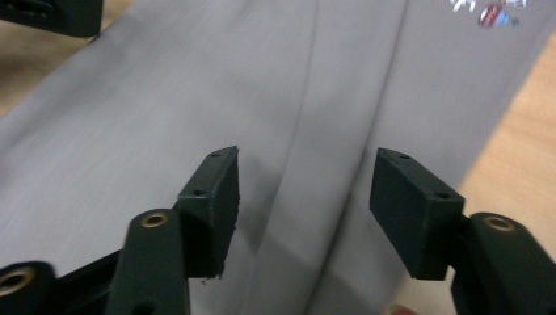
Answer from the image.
the spot at (331,173) depth from viewpoint: 105 mm
the spot at (425,54) depth from viewpoint: 151 mm
the spot at (433,268) depth from viewpoint: 71 mm
